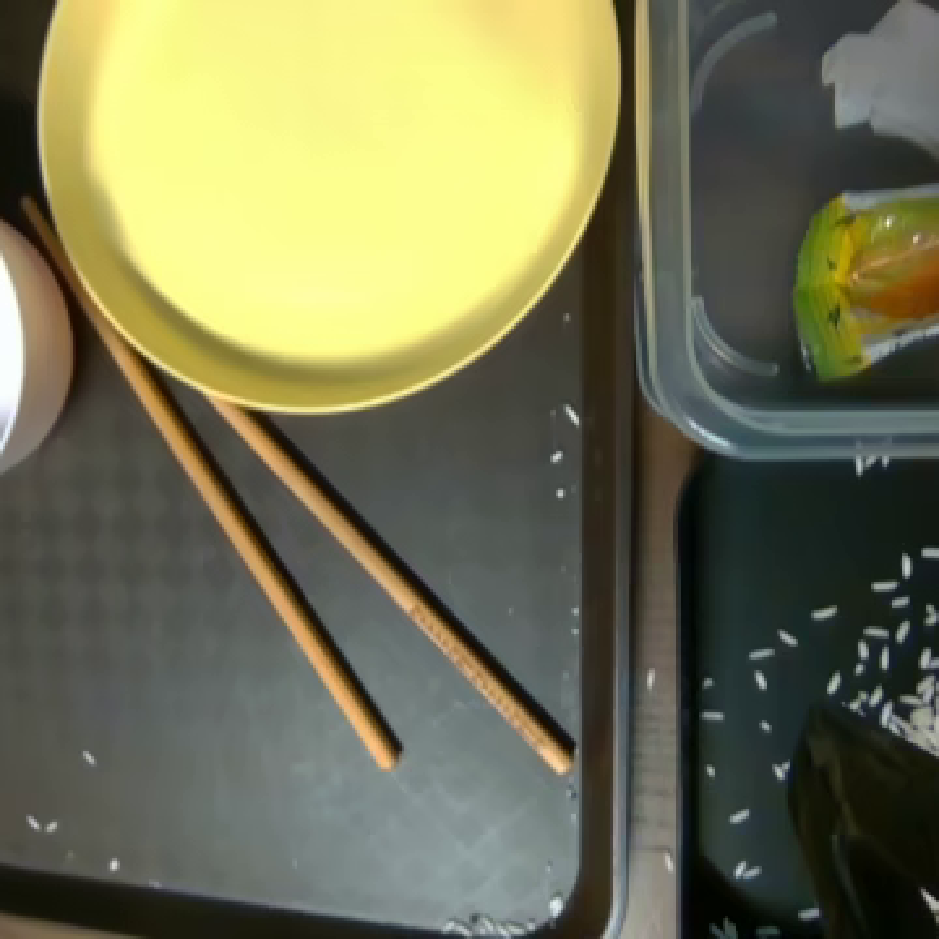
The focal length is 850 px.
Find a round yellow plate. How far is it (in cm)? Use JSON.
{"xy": [327, 157], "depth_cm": 27.3}
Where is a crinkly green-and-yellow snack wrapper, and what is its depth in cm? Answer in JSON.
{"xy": [924, 256], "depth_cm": 21.8}
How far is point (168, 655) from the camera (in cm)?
31.5
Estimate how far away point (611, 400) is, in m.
0.262
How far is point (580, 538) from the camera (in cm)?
27.0
